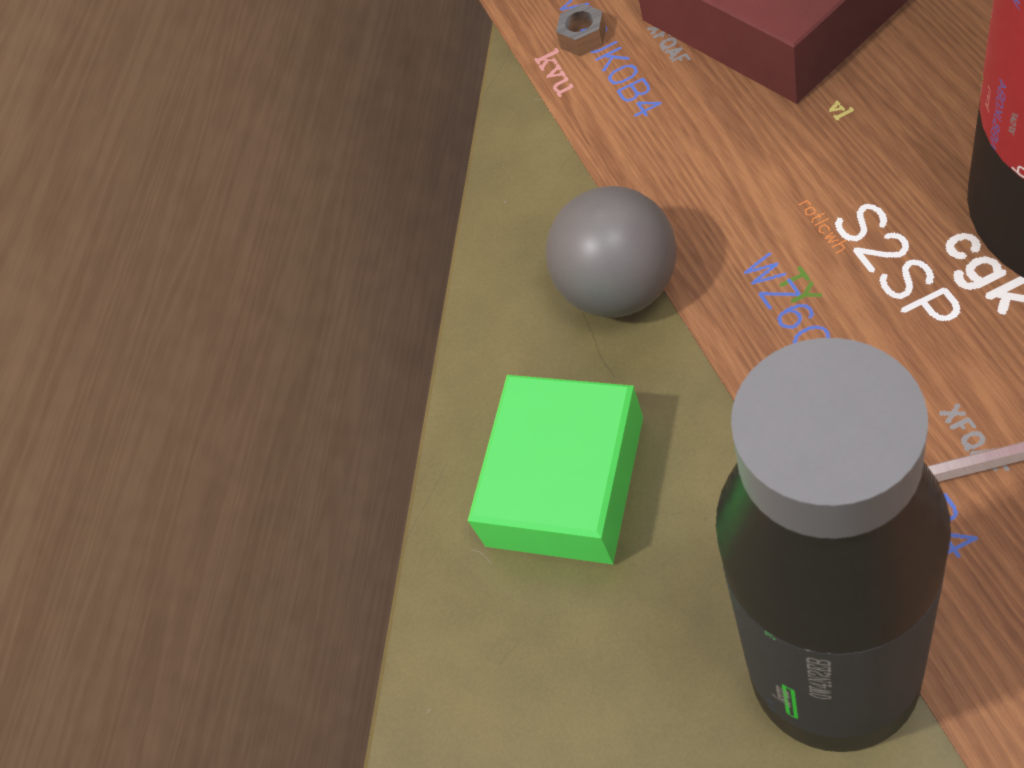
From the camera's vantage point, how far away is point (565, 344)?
1.196 ft

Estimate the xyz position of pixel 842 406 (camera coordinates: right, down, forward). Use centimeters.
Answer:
(5.2, 0.4, 18.2)

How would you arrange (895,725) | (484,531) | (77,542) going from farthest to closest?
(77,542)
(484,531)
(895,725)

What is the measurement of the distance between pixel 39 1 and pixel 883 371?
2.138ft

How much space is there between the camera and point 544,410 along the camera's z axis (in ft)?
1.078

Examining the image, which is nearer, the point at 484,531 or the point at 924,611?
the point at 924,611

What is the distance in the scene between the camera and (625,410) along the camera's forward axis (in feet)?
1.060

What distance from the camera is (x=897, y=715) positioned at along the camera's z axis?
0.879 feet

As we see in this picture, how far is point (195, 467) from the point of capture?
2.784 ft

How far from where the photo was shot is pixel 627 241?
33.2 cm

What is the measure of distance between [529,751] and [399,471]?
0.954 m

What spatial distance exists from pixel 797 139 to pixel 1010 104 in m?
0.094

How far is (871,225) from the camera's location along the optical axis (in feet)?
1.174

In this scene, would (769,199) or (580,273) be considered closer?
(580,273)

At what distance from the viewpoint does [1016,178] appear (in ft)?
1.013

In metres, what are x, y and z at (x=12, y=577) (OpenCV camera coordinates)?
(-0.285, 0.110, 0.658)

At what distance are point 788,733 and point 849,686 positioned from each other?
58mm
